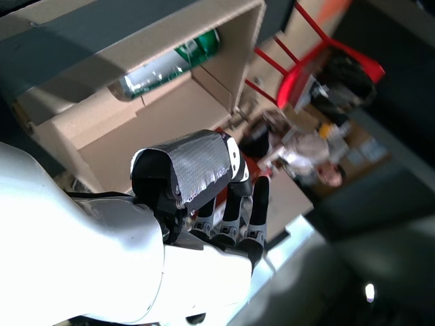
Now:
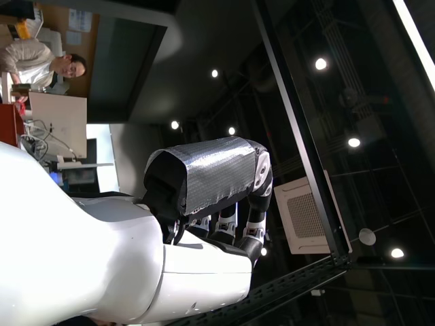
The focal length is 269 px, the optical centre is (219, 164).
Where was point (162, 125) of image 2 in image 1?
hidden
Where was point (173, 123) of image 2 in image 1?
hidden
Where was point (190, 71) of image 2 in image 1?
hidden
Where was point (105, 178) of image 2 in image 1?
hidden
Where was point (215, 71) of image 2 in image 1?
hidden
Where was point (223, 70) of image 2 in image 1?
hidden
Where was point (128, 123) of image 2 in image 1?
hidden
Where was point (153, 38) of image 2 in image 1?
hidden
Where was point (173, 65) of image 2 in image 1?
hidden
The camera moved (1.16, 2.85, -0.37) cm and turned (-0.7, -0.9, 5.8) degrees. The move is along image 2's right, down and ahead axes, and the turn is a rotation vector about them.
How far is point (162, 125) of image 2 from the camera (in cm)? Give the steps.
Same point in image 1: hidden, so can't triangulate
Depth ~ 548.7 cm
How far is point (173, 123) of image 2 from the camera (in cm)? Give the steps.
Same point in image 1: hidden, so can't triangulate
Depth ~ 541.2 cm
